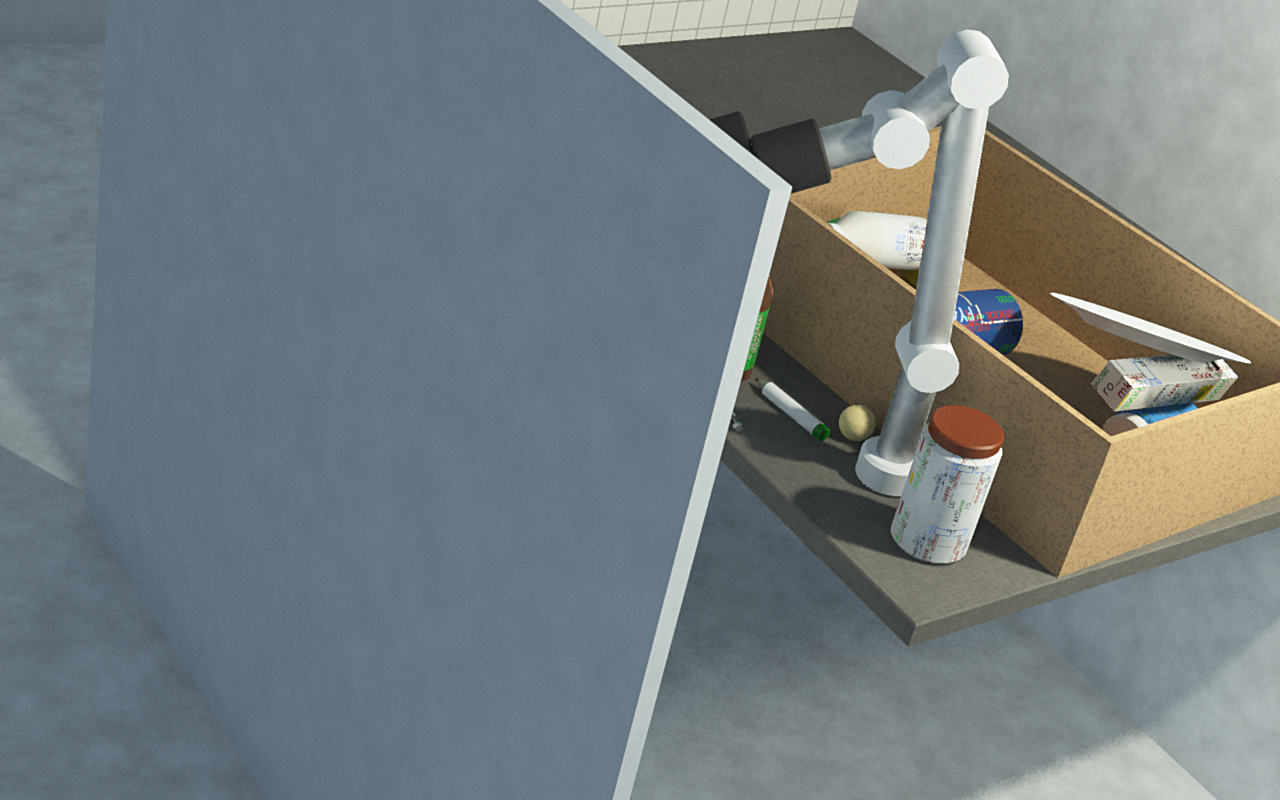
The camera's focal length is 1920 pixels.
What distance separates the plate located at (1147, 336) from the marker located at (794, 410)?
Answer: 0.38 metres
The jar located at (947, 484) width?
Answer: 0.08 metres
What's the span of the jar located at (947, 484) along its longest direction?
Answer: 0.16 metres
